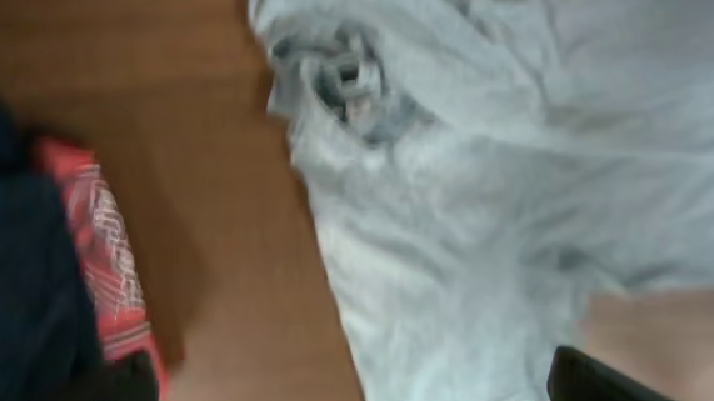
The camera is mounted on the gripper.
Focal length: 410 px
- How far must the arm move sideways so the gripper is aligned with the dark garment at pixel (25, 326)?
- Left by 20.8 cm.
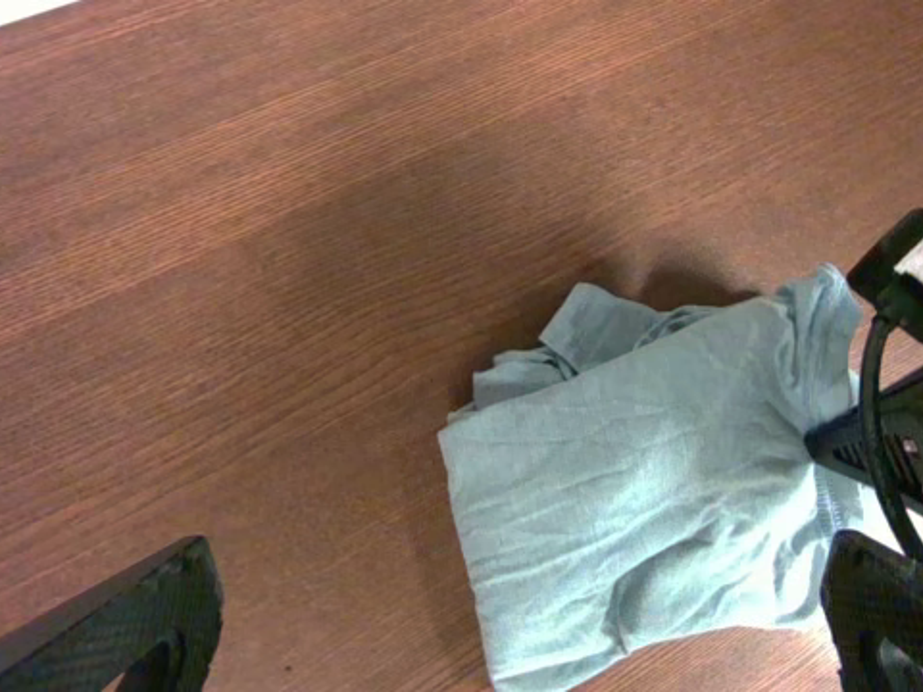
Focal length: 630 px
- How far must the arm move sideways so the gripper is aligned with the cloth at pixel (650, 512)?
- Right by 5.8 cm.
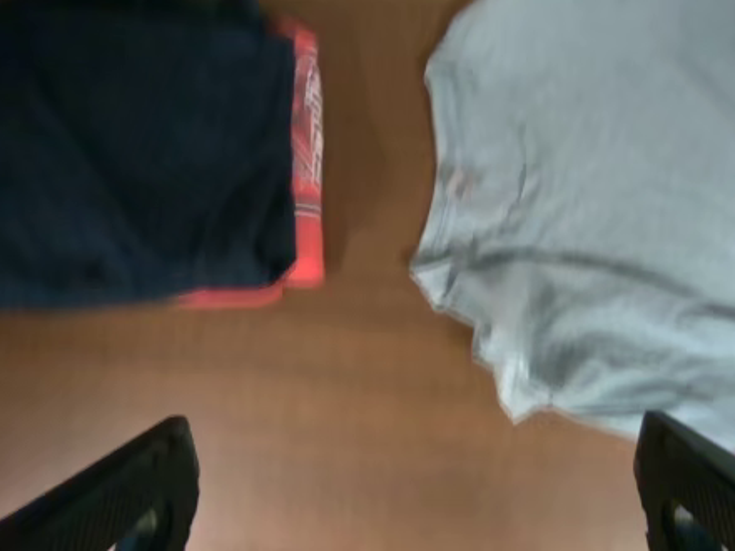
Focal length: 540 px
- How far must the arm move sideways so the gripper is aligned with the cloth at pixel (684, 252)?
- Right by 20.3 cm.
